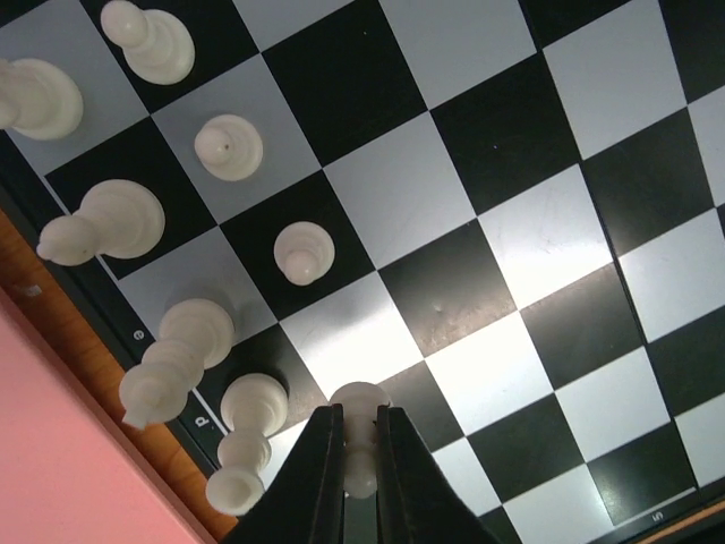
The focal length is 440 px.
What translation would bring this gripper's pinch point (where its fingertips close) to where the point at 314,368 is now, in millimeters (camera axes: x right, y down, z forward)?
(-14, -7, 36)

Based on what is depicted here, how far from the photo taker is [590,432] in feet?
0.476

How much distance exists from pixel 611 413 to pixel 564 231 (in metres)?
0.065

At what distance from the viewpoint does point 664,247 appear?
0.427ft

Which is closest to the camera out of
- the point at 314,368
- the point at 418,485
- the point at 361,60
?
the point at 418,485

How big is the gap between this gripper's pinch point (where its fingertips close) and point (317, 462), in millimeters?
30

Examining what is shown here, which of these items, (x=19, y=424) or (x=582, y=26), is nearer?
(x=582, y=26)

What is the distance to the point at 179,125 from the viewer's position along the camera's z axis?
0.363ft

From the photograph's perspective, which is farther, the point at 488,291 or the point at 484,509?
the point at 484,509

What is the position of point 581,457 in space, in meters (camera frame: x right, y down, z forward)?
(0.075, 0.061, 0.147)

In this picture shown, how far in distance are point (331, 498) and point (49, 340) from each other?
0.394ft

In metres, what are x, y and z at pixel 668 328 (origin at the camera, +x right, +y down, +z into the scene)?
(0.097, 0.017, 0.137)

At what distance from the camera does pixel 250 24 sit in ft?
0.349

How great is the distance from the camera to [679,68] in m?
0.117

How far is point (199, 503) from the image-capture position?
0.158 m

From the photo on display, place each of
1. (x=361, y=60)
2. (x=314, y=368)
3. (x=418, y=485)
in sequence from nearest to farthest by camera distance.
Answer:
(x=418, y=485) < (x=361, y=60) < (x=314, y=368)

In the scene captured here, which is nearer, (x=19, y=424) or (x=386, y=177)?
(x=386, y=177)

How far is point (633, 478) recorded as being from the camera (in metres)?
0.152

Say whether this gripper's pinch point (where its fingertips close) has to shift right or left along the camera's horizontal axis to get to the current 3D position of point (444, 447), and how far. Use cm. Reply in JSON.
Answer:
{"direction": "right", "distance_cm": 2.7}

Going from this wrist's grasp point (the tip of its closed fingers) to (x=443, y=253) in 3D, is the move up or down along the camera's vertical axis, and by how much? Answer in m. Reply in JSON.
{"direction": "up", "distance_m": 0.040}

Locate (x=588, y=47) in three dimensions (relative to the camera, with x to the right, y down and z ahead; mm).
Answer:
(60, -59, 114)

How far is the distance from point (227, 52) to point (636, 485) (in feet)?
0.613

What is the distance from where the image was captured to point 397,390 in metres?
0.135

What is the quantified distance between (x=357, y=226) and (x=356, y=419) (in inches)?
2.03

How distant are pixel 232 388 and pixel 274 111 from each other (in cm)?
7.5

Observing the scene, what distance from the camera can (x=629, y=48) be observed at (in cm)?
11.5
